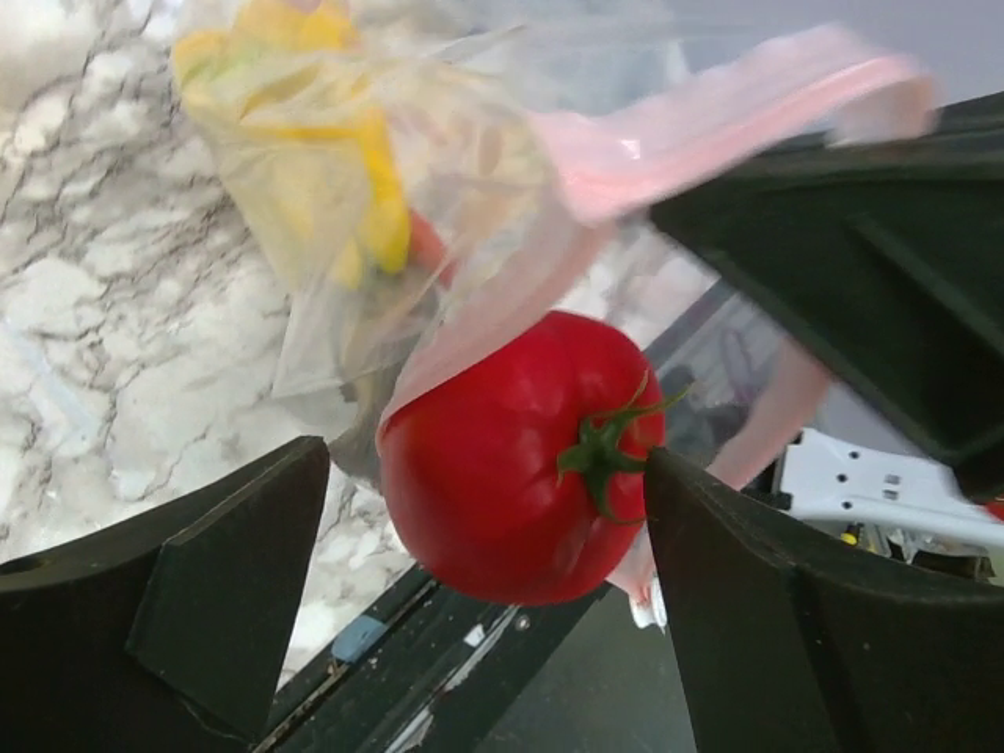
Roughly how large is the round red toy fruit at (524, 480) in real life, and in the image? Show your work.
True size ≈ 8.0 cm
Edges: (411, 554), (661, 393)
Size in the image = √((661 − 411)² + (554 − 393)²) = 297 px
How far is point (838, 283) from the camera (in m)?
0.118
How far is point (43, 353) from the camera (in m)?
0.304
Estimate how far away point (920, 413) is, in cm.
12.3
